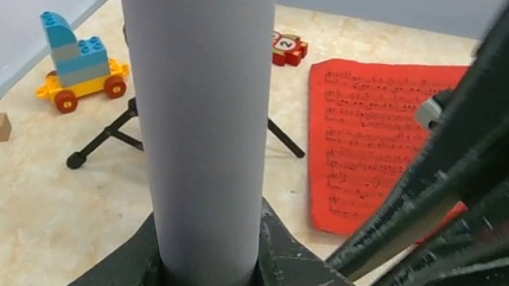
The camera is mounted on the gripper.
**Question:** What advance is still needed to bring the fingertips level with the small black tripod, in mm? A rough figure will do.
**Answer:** 289 mm

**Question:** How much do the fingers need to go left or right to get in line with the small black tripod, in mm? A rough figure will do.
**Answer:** left 111 mm

